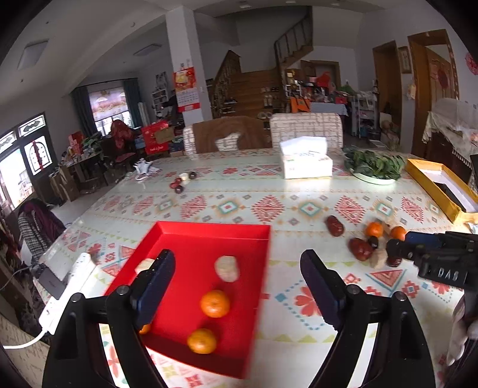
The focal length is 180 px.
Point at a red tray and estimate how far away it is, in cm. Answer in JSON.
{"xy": [196, 245], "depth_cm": 32.5}
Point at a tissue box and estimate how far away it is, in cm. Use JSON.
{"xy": [301, 164], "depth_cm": 46.3}
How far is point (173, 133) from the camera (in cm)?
257.2
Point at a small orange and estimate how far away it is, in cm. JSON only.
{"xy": [214, 302], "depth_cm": 19.4}
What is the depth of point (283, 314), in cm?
19.7
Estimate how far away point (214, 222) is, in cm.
38.6
